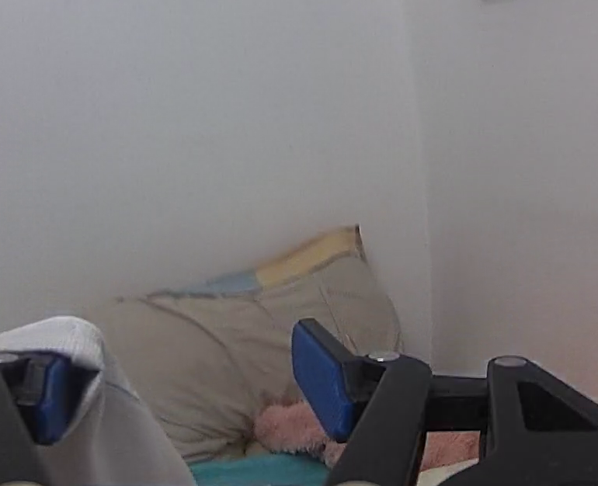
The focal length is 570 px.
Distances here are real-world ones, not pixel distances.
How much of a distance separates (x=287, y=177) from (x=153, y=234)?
11.76 inches

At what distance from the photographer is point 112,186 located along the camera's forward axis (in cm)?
108.5

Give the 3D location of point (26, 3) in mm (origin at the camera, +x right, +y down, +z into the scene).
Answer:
(-526, -472, 971)

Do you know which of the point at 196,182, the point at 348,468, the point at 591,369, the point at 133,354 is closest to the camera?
the point at 348,468

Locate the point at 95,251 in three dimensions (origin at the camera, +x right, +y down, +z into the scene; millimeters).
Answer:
(-401, 21, 1093)

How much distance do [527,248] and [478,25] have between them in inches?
16.22

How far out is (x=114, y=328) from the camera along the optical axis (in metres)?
0.971

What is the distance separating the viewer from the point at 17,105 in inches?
39.50

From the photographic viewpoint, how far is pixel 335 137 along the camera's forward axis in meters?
1.210

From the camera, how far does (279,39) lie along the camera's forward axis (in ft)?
3.737

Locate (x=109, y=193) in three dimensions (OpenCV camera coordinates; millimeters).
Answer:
(-371, -95, 1085)

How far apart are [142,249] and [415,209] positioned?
60.8cm

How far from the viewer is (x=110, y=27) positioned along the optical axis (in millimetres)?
1032

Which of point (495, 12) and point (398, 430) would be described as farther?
point (495, 12)

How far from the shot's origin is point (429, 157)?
1.254 m

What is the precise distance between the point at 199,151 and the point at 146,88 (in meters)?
0.164

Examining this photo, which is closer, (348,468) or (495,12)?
(348,468)

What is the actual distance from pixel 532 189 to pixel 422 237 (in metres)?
0.394

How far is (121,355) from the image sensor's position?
948mm

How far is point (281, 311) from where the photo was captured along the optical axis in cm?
104.9

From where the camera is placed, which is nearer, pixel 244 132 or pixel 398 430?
pixel 398 430

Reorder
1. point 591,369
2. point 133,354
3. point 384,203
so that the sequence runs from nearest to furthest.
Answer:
point 591,369, point 133,354, point 384,203

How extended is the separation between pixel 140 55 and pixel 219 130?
0.218 metres
